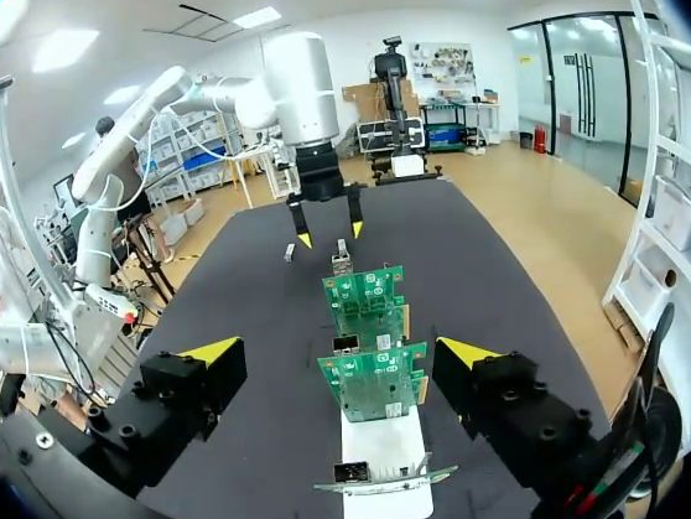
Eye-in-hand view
Roughly how far is the surface at column 436, row 200 from the surface at column 572, row 249 in the actual scene (cm)? A rough figure will do. Answer in JSON.

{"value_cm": 154}

Where along the depth axis is the surface at column 176, row 136, counting from the camera (cm)? A rough figure will do. Answer in JSON.

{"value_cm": 358}

Need depth of the surface at column 131, row 234 from the camera. Measure in cm. A rough figure will do. Answer in JSON.

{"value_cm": 124}

How much distance separates the camera from the surface at column 572, row 249 (cm)? A rough figure will do. Answer in JSON.

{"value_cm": 132}

